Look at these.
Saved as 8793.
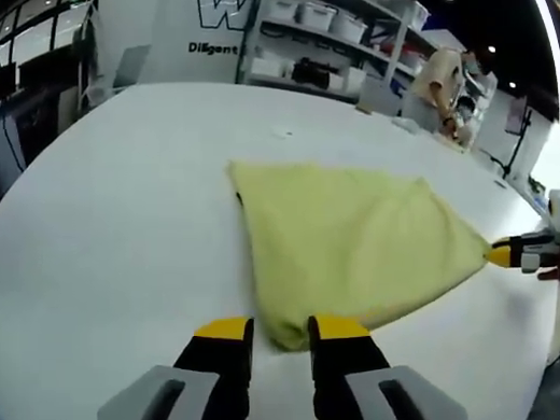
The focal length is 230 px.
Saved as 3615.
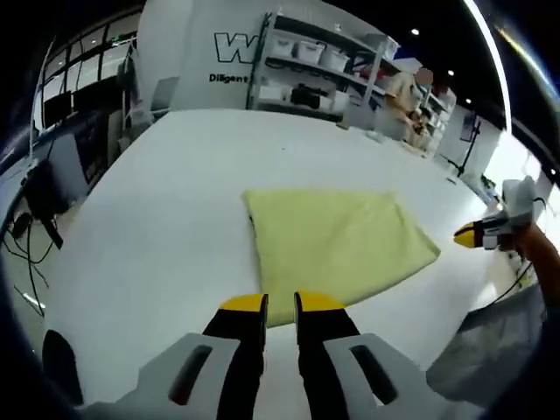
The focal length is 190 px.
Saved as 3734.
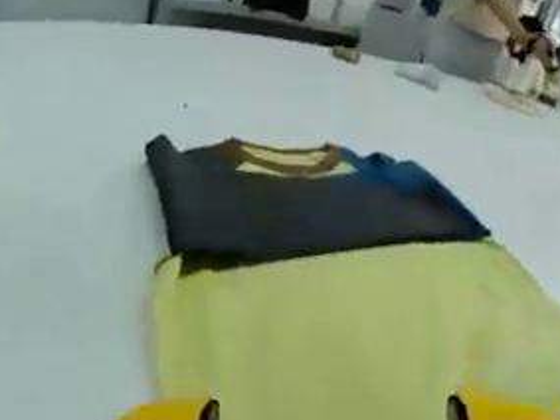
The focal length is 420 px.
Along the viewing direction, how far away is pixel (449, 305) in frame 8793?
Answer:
16.5 centimetres.
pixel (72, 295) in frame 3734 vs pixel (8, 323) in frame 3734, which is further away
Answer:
Pixel (72, 295) in frame 3734.
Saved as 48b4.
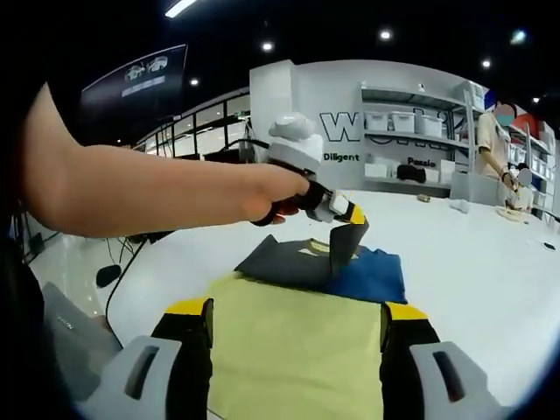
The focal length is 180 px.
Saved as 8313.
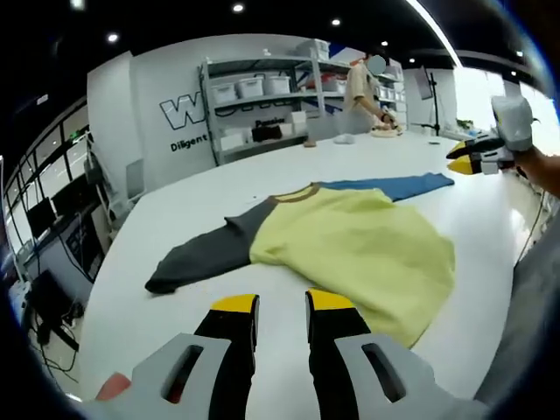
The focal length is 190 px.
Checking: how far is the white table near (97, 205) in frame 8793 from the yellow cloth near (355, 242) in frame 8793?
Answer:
26.3 centimetres.
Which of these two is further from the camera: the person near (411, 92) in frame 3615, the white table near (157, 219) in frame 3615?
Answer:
The person.
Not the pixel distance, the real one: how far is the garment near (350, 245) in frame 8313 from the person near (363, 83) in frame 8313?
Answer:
162.8 centimetres.
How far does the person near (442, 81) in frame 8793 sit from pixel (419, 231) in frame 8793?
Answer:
141.1 centimetres.
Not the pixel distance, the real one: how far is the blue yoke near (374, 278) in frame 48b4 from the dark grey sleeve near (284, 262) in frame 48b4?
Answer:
19.1 centimetres.
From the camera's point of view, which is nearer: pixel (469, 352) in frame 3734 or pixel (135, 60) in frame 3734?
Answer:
Pixel (469, 352) in frame 3734.
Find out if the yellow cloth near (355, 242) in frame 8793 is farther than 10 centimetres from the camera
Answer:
Yes.
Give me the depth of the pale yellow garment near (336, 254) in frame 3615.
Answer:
25.2 centimetres.
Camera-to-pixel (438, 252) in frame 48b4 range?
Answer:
36.6 centimetres.
